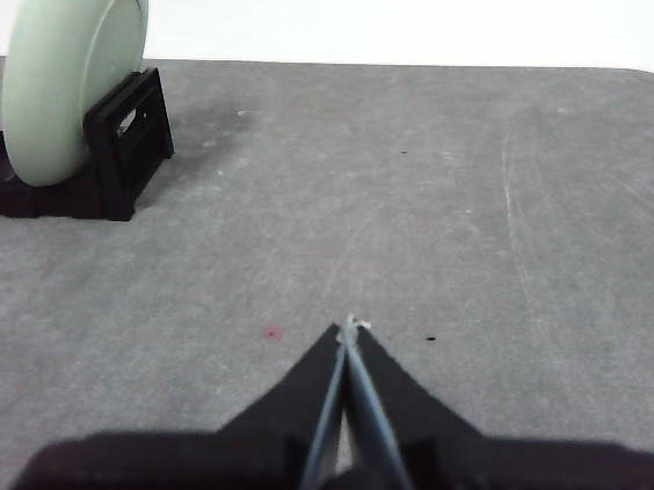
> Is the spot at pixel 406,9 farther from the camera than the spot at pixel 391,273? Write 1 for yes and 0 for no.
1
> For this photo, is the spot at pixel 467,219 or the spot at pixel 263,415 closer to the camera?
Should be the spot at pixel 263,415.
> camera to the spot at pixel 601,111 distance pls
Estimated at 55.9 cm.
